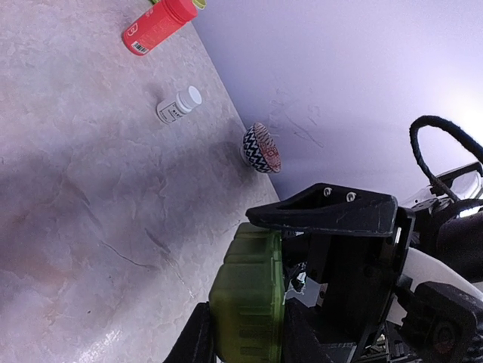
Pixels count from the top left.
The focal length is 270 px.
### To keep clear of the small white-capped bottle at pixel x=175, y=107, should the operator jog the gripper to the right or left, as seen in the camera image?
Right

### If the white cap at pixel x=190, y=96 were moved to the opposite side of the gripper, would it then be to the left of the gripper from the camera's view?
No

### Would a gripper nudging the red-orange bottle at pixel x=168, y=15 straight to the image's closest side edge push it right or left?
Left

